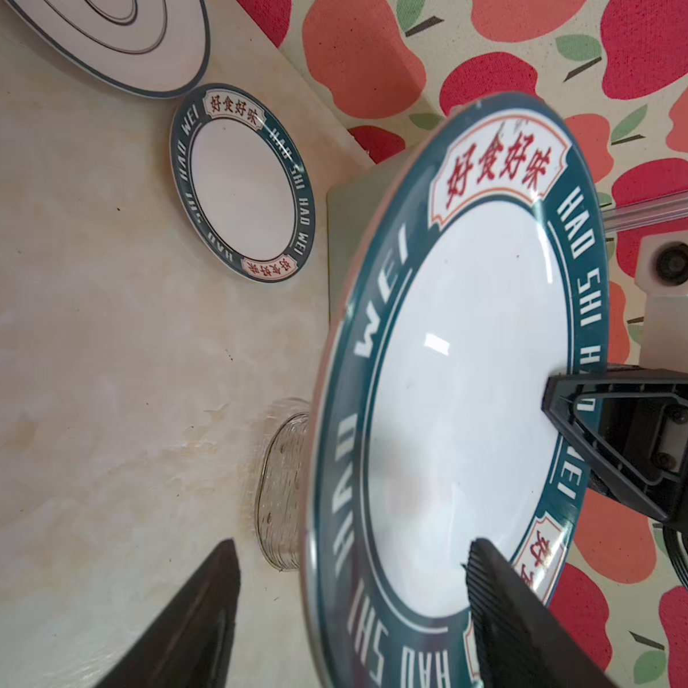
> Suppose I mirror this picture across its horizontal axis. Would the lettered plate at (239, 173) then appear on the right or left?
left
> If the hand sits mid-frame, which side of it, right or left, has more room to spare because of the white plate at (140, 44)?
right
